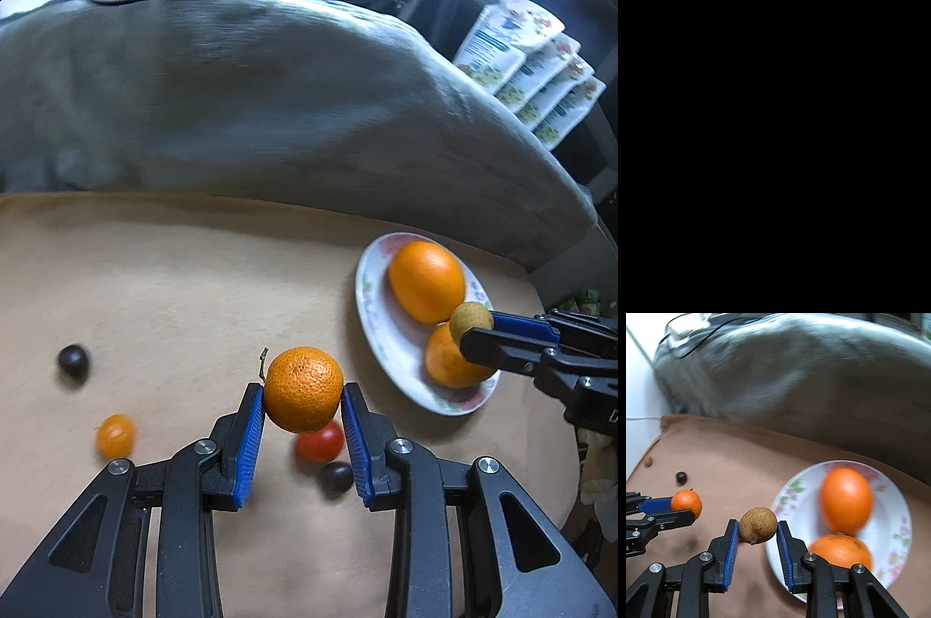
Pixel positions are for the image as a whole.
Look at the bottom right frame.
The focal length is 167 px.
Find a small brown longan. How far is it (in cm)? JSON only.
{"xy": [758, 525], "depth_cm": 11.1}
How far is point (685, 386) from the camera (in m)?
0.313
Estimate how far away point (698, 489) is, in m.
0.288
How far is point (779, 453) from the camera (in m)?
0.266
